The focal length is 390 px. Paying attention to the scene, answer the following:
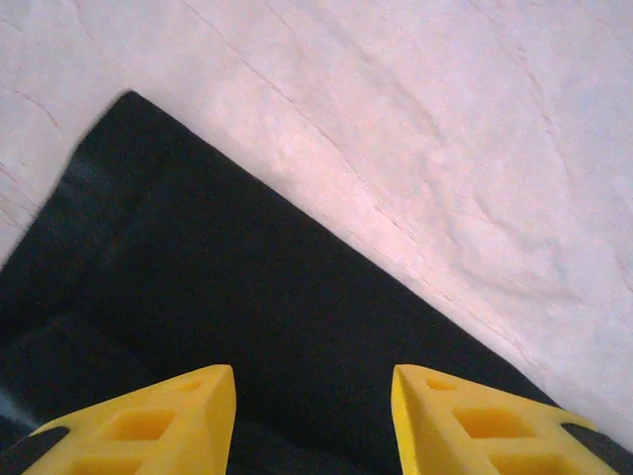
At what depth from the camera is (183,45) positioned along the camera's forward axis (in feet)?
0.469

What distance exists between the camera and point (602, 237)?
17.5 centimetres

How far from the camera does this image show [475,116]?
0.161 metres

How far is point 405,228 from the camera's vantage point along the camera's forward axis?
0.530 ft

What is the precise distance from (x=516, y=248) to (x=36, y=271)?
0.621 ft

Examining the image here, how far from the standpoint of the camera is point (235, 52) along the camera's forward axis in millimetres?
146

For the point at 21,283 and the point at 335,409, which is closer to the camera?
the point at 21,283

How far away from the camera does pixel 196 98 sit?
145 millimetres

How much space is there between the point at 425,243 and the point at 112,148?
125 mm

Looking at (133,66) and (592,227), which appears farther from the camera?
(592,227)

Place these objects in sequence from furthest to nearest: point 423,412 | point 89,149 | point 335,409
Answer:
point 335,409 > point 89,149 > point 423,412

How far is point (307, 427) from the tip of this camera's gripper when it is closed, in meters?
0.075

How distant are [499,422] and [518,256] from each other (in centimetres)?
11.8

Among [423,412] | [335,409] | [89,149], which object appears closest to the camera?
[423,412]

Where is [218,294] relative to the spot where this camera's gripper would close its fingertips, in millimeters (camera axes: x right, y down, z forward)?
(-36, -14, 56)

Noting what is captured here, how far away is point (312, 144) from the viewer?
15.3 centimetres

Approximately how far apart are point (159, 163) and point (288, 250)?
2.26 inches

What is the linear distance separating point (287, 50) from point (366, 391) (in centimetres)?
13.9

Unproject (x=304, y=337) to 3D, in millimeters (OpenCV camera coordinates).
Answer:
(-3, 39, 155)

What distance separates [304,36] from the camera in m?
0.149

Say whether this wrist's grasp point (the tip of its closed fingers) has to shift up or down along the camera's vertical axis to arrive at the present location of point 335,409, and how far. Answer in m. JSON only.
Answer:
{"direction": "down", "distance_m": 0.034}

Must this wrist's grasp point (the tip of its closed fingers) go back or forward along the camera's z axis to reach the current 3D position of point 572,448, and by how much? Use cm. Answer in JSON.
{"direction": "back", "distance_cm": 3.6}

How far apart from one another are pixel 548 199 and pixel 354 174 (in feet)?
0.290

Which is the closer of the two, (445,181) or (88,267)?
(88,267)

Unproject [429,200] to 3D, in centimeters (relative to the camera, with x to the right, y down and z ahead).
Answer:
(5.0, -1.6, 16.2)

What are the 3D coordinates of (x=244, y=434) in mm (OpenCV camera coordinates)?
(-25, 73, 144)

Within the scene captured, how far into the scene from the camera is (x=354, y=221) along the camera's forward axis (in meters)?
0.158
